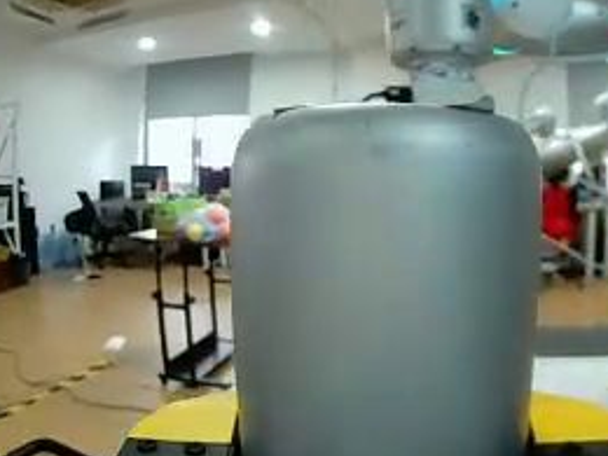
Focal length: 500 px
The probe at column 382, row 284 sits 7 centimeters from the camera.
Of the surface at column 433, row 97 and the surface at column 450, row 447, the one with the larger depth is the surface at column 433, row 97.
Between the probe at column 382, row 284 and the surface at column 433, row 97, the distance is 35 centimeters.
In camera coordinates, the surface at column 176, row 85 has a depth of 550 centimeters.
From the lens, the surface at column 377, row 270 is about 7 centimeters away.
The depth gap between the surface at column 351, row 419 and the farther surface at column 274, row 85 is 516 centimeters.
